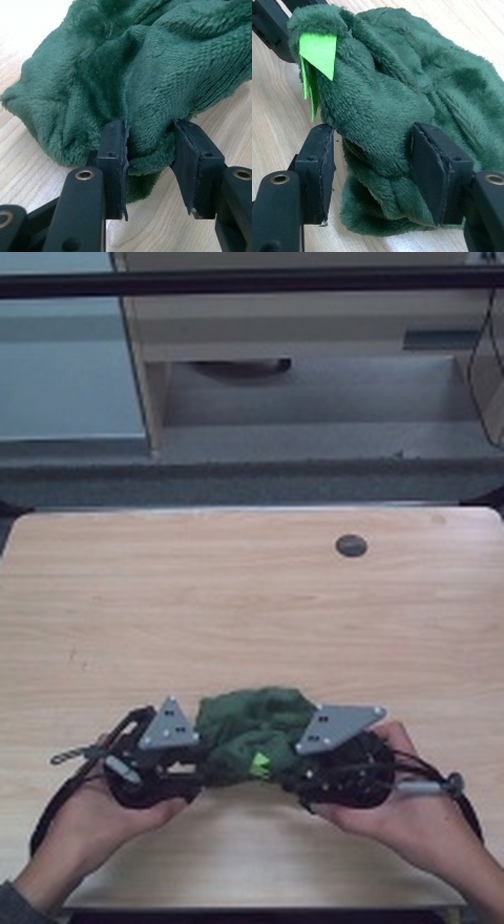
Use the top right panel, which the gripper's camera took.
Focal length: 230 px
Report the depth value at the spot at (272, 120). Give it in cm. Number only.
16.9

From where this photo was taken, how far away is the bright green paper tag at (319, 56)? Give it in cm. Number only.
10.1

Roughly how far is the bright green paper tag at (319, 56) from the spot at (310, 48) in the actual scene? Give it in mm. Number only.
5

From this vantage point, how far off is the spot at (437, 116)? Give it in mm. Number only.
135

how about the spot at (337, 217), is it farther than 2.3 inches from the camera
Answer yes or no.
Yes.

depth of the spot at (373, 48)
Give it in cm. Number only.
10.6

